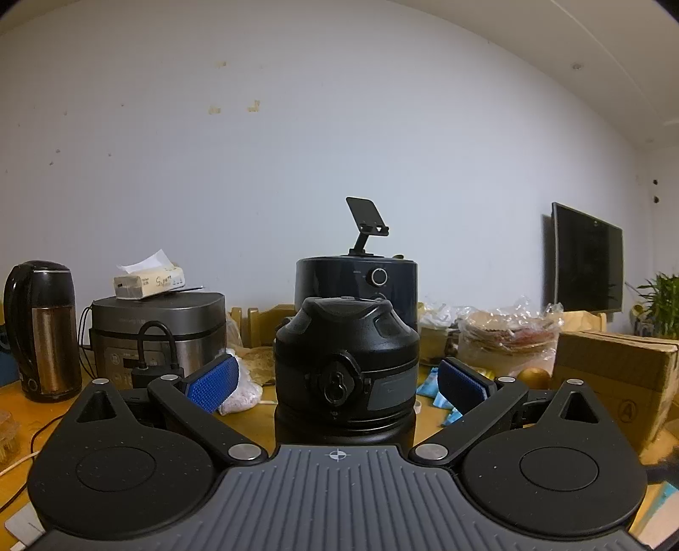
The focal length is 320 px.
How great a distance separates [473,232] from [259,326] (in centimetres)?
90.4

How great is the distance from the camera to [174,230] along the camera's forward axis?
89.7 cm

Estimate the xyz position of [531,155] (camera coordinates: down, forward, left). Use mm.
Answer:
(-669, 1303, -993)

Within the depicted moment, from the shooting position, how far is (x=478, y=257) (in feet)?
3.984

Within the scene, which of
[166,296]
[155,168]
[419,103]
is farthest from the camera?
[419,103]

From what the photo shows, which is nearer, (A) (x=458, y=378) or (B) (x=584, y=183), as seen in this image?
(A) (x=458, y=378)

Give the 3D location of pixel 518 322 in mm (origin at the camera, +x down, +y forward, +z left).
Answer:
(78, 590, -382)

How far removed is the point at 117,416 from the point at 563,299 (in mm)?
1685

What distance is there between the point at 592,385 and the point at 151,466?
570 millimetres

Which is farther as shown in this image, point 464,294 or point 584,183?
point 584,183

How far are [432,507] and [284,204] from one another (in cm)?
101.3

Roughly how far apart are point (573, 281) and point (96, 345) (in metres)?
1.848

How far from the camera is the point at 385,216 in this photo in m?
1.090

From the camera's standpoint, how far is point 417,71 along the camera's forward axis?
111.0 centimetres

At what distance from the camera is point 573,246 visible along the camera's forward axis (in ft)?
4.219

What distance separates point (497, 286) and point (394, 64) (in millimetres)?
1054

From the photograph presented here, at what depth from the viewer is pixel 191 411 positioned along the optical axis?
76mm

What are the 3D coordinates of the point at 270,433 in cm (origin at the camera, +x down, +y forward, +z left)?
(23.7, 45.9, 10.7)

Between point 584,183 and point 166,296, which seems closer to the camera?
point 166,296

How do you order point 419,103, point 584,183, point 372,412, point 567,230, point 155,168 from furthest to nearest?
point 584,183
point 567,230
point 419,103
point 155,168
point 372,412

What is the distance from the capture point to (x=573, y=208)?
141.8 centimetres

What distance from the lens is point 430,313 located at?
84.9 cm

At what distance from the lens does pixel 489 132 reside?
1.218 m
